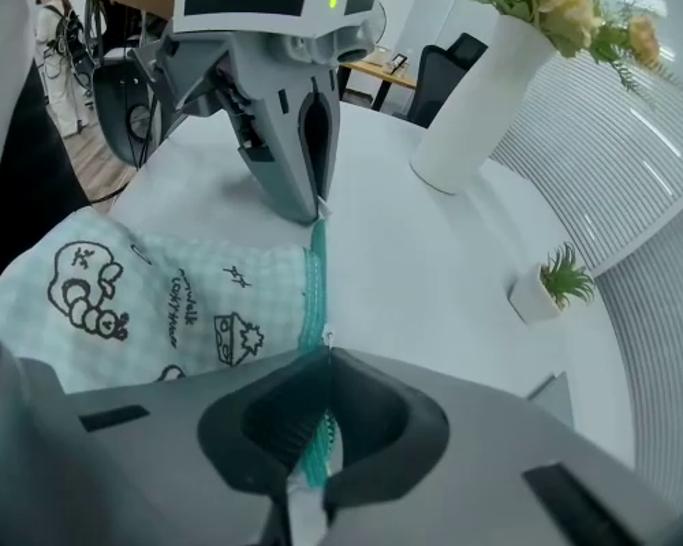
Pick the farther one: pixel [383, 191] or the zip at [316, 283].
pixel [383, 191]

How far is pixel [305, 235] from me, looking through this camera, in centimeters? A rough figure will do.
16

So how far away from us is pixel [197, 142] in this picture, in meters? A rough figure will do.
0.18

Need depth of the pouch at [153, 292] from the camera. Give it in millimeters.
76

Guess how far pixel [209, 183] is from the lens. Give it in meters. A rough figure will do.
0.16

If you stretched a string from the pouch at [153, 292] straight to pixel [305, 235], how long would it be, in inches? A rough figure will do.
4

